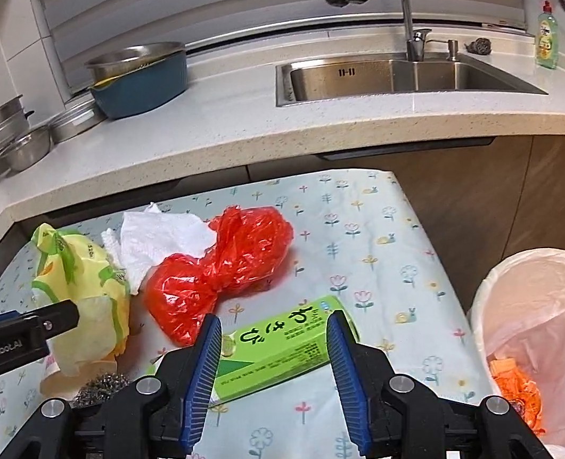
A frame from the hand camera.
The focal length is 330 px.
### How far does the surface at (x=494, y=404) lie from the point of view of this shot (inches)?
The depth is 2.5 in.

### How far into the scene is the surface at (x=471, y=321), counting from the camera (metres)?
Estimated at 0.250 m.

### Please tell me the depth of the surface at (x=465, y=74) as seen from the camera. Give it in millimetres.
The depth is 747 mm.

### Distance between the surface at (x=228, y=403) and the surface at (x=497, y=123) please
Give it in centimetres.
approx 52.1 cm

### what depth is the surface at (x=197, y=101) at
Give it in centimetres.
It's 68.5 cm away.

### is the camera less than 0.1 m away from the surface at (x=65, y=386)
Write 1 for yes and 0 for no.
0

